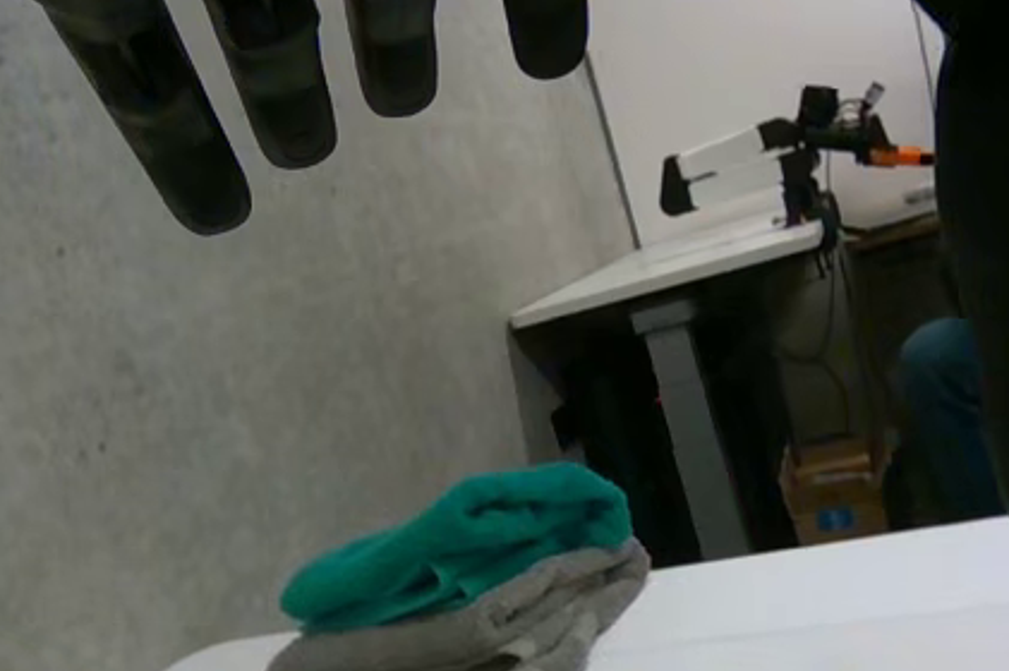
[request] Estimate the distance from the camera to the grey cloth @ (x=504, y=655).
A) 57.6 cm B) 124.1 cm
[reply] A)
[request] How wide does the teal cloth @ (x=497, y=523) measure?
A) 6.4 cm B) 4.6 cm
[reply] A)
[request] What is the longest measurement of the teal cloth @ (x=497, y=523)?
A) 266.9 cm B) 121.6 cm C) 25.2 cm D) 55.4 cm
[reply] C)
